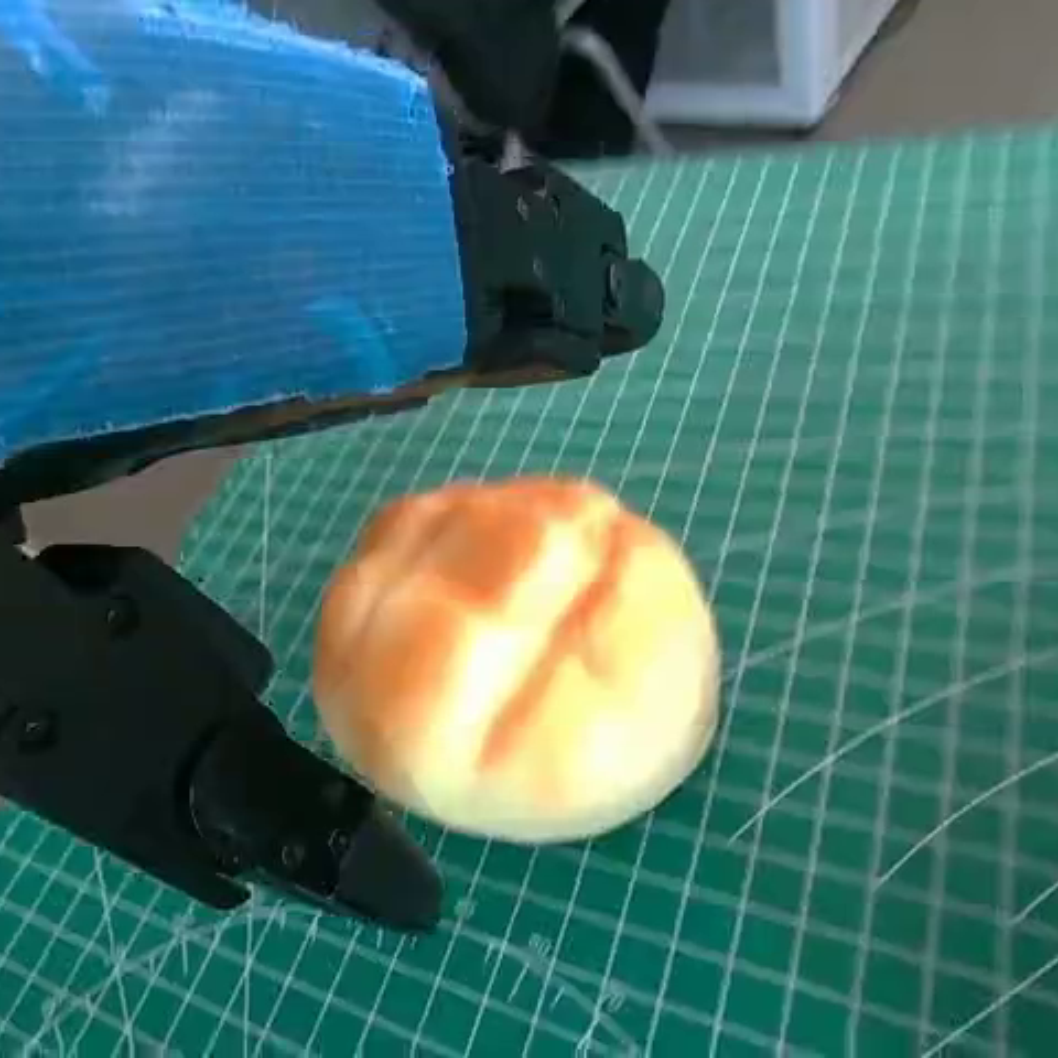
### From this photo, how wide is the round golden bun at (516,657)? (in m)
0.076 m

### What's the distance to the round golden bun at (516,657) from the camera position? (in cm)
14.6 cm

